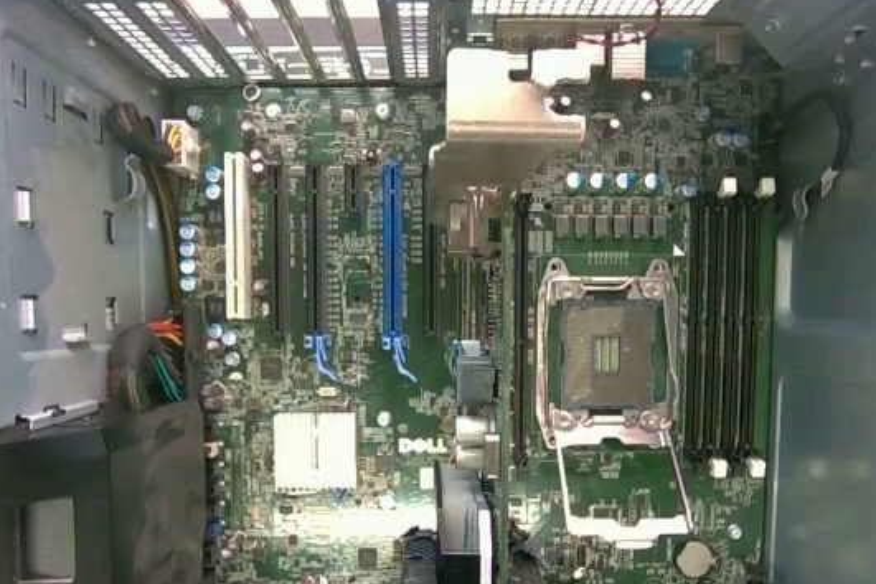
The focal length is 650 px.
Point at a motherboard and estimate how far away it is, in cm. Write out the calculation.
Position in the image: (345, 309)
Edge pixels: (208, 326), (769, 326)
Span in the image = 769 - 208 = 561 px
True span ≈ 30.2 cm
Depth = focal length · true span / span in the image = 650 · 30.2 / 561 = 35.0 cm
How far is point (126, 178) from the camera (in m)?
0.30
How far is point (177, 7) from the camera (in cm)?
25.4
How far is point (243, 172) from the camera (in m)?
0.34
